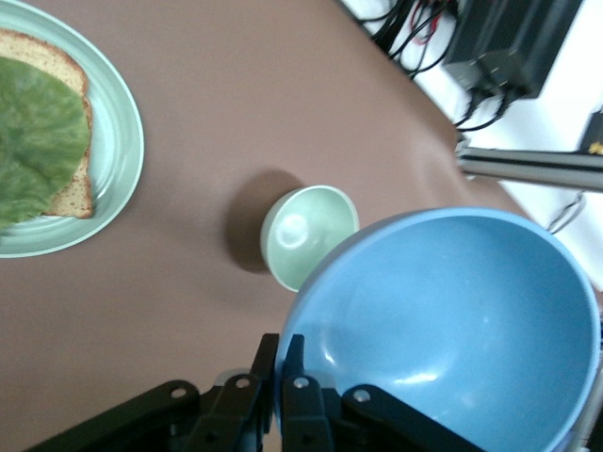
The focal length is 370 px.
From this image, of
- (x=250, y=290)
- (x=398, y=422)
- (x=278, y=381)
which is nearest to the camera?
(x=398, y=422)

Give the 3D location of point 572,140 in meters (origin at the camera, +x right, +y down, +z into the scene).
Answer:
(0.674, -0.225, 0.910)

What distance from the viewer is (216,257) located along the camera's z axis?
1.431 feet

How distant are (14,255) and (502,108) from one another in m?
0.668

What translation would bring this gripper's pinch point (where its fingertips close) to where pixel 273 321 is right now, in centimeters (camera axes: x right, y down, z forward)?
(-3.2, 6.5, 34.2)

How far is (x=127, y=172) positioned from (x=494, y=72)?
0.544 m

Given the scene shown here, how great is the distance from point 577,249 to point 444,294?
1193 millimetres

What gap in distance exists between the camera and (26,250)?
311mm

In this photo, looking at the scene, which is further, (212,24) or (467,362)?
(212,24)

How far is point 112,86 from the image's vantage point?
322 mm

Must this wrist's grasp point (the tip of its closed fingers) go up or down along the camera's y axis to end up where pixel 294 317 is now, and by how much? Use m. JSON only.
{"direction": "up", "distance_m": 0.030}

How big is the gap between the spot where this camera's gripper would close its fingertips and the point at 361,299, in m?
0.049

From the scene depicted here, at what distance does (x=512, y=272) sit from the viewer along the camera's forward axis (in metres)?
0.162

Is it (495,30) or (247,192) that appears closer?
(247,192)

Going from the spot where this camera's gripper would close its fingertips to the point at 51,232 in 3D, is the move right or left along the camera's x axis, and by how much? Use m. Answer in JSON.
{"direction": "left", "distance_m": 0.218}

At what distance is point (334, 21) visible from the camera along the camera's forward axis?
455 mm

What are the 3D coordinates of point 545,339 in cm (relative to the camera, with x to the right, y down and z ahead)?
(10.8, 4.9, 16.1)

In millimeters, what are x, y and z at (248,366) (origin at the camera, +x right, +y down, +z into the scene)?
(-77, 188, 500)

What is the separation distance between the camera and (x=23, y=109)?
28.3cm

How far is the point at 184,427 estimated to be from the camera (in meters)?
0.108

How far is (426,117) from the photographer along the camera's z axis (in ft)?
1.934

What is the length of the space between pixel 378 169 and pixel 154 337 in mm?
382

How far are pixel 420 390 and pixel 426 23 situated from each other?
52.2 cm

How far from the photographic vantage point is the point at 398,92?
0.543 m

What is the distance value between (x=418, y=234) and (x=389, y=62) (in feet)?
1.447

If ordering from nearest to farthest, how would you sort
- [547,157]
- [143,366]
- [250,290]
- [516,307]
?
[516,307] → [143,366] → [250,290] → [547,157]
